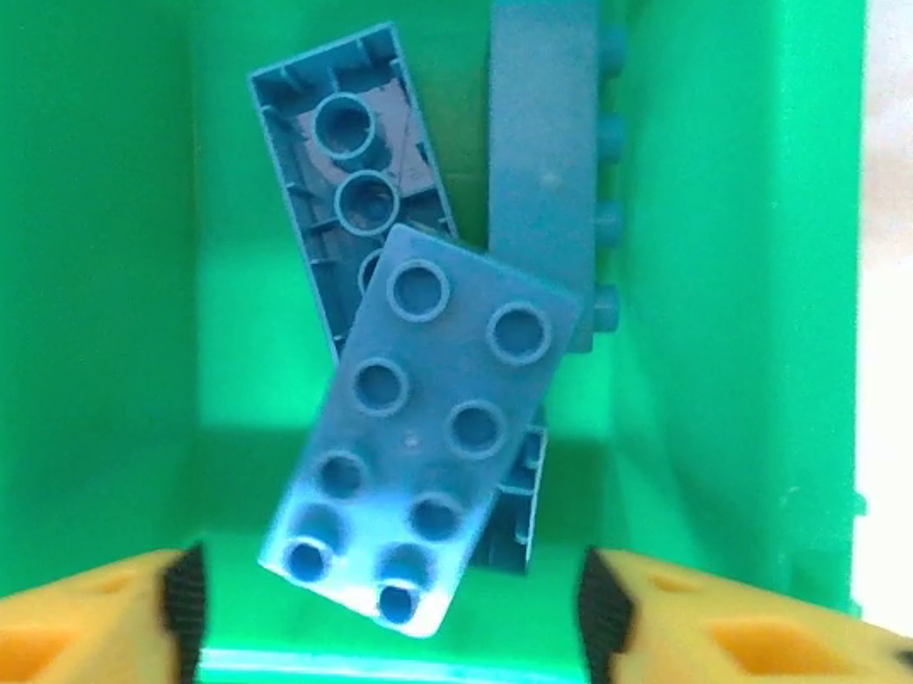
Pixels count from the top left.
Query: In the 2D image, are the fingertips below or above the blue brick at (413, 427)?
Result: below
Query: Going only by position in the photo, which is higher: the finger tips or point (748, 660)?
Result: the finger tips
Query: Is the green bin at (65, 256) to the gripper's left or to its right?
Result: left
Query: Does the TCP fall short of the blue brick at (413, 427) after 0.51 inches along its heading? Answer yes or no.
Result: yes
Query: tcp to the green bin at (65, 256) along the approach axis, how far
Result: 0.035 meters
